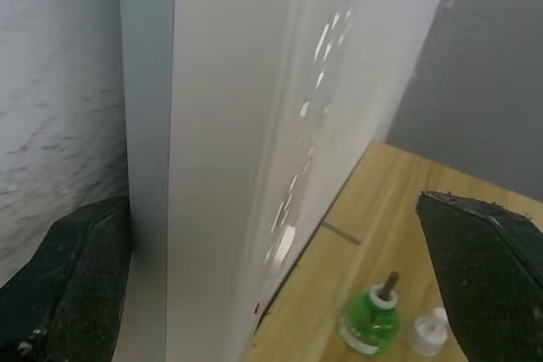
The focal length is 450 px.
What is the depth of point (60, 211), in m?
0.084
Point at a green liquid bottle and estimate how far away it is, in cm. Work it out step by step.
Position in the image: (370, 318)
Opposite edges: (340, 315), (397, 313)
Size in the image = √((397 - 340)² + (315 - 313)²) = 57 px
Actual size ≈ 4.2 cm
Distance = focal length · actual size / size in the image = 450 · 4.2 / 57 = 33.2 cm
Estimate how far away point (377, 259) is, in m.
0.425
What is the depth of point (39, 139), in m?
0.075
